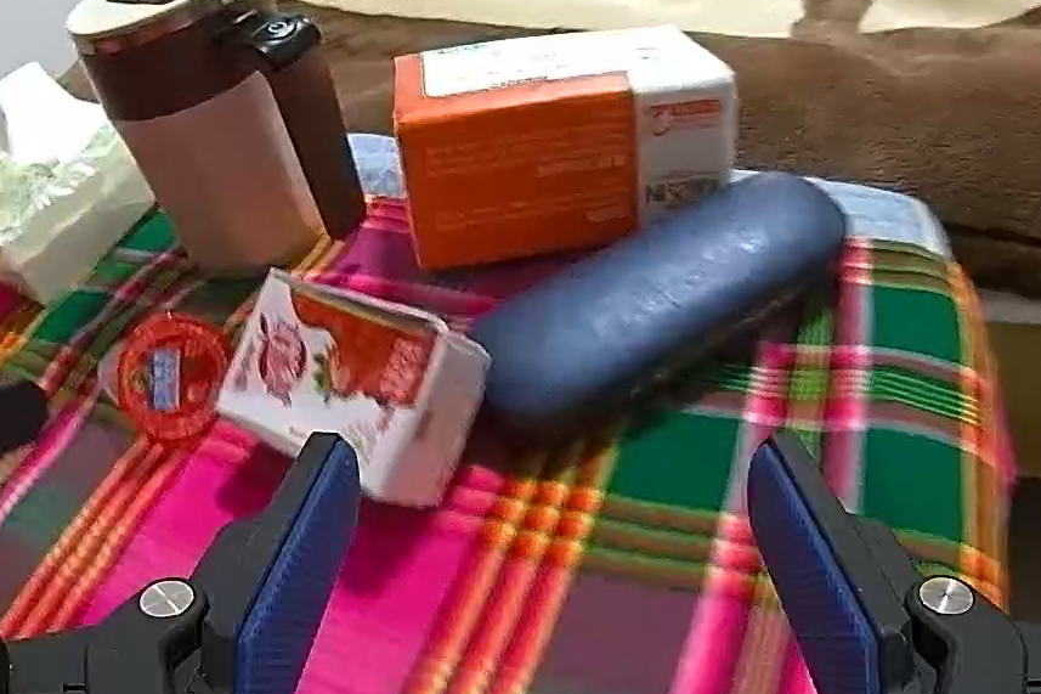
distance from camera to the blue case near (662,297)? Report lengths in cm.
Roughly 24.2cm.

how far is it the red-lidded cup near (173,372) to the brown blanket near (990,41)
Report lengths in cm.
Roughly 56.1cm.

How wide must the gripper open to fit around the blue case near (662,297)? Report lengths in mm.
Roughly 51mm.

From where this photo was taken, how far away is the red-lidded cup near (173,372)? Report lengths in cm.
Roughly 23.6cm.

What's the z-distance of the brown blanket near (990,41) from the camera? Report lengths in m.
Roughly 0.474m.

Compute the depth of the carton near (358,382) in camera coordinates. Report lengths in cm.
Roughly 20.5cm.

